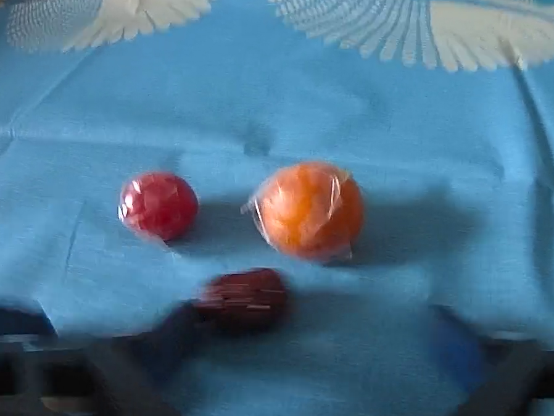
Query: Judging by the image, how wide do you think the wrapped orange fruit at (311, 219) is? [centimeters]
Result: 4.1
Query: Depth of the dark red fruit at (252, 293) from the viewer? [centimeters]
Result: 15.6
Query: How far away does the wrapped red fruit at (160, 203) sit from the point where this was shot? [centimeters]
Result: 17.8
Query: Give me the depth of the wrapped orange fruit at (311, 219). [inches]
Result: 6.4
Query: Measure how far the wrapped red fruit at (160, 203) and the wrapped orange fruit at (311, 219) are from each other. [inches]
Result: 2.5
